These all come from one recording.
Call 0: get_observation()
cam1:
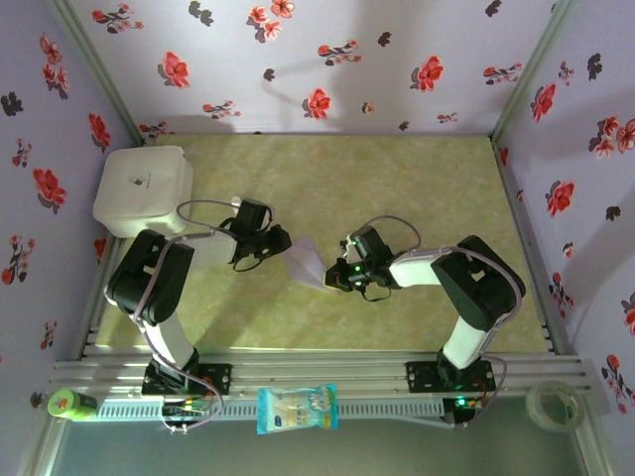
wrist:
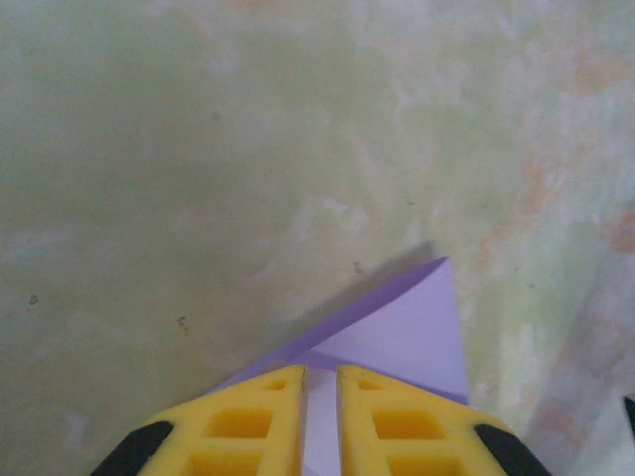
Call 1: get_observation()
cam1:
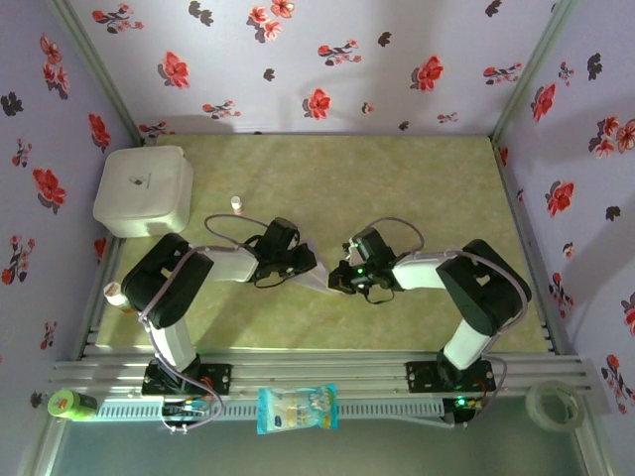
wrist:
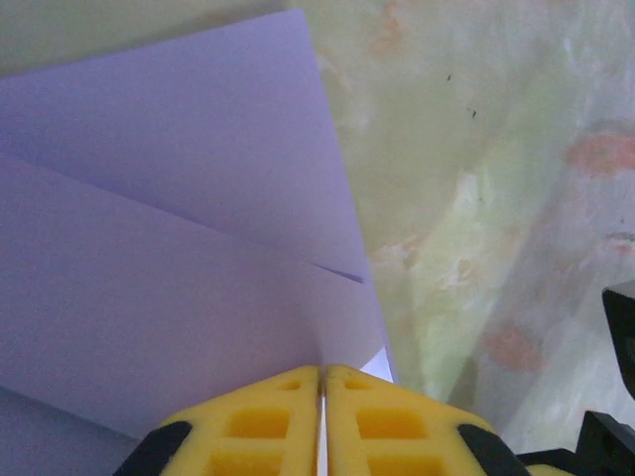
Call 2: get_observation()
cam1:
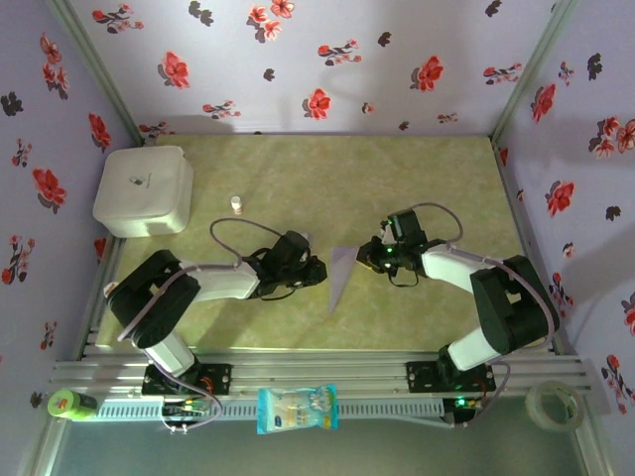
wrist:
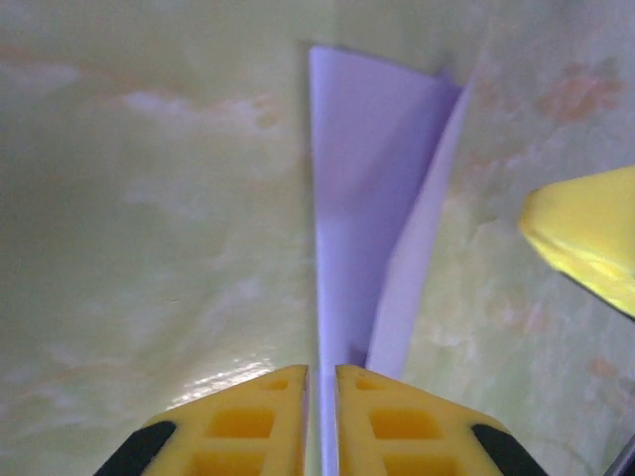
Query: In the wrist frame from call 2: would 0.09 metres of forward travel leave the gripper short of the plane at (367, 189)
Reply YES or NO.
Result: NO
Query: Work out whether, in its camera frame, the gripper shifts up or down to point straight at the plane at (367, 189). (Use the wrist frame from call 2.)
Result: up
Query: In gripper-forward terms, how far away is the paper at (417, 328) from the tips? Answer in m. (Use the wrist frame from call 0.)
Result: 0.032
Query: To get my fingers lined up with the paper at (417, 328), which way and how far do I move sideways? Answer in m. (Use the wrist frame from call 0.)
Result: right 0.032
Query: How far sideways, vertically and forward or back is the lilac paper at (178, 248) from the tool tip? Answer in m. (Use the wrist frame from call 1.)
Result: left 0.026, up 0.037, back 0.010
